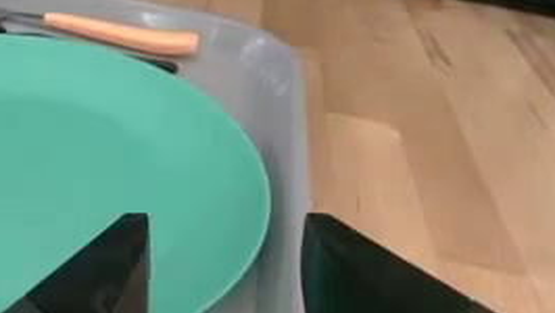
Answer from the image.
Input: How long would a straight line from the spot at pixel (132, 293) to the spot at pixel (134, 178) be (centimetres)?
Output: The distance is about 28.2 centimetres.
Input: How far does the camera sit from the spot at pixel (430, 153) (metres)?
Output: Maybe 0.478 metres.
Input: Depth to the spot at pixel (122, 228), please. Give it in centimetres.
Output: I'd estimate 9.7 centimetres.
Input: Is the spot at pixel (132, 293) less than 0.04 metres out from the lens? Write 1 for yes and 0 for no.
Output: 0
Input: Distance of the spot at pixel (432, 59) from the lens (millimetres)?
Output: 632 millimetres.
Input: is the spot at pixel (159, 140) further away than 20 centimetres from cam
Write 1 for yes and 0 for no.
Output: 1
